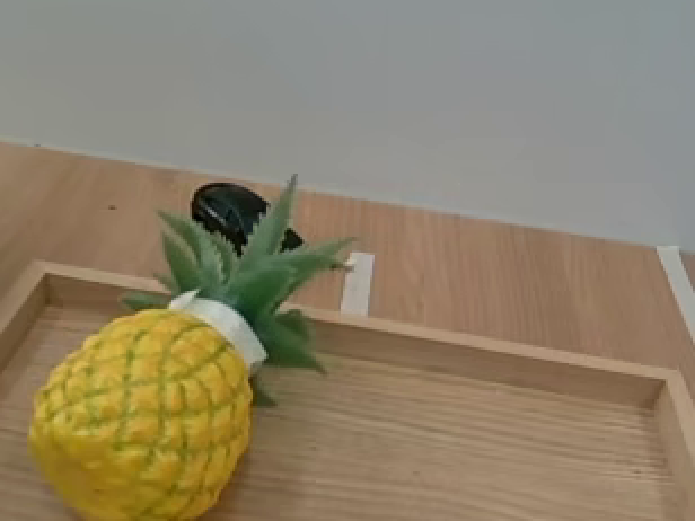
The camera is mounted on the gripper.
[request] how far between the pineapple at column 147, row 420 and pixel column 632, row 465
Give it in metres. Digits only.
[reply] 0.183
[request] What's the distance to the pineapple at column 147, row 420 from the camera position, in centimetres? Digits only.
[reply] 22.6
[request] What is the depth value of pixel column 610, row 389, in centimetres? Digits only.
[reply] 34.2
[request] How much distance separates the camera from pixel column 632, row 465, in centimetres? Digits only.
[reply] 31.5
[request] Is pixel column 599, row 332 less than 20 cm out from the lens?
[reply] No.
